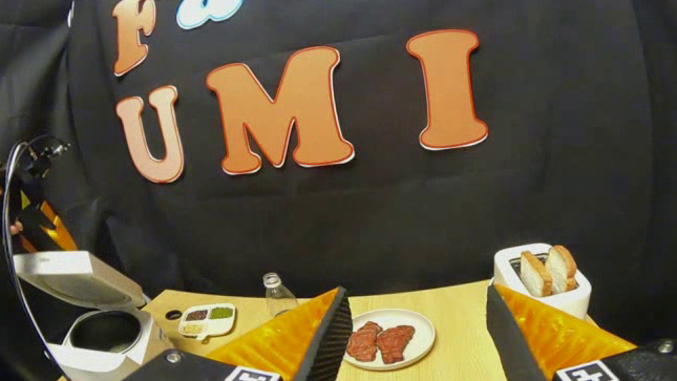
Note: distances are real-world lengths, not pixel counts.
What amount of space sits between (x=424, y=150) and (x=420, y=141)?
0.088 feet

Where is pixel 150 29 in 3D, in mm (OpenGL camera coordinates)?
(-619, 509, -812)

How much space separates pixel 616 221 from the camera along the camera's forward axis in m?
0.689

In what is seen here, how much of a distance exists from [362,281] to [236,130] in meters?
0.558

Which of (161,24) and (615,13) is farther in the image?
(161,24)

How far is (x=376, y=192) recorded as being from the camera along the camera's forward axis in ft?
2.645

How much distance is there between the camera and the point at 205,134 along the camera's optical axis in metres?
0.868

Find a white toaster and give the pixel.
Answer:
(562, 302)

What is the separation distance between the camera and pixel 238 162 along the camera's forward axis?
33.99 inches

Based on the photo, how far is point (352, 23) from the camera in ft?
2.275

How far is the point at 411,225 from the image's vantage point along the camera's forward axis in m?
0.813

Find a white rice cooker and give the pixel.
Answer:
(101, 340)

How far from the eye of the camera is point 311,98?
2.513 feet

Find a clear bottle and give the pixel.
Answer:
(278, 293)

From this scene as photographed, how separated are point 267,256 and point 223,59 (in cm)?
61.6

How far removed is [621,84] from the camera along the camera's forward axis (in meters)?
0.583

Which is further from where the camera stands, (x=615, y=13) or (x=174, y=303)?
(x=174, y=303)

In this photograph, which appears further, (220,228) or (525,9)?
(220,228)

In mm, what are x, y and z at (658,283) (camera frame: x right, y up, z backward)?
(855, -361, -592)

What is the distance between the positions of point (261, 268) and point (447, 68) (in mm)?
794
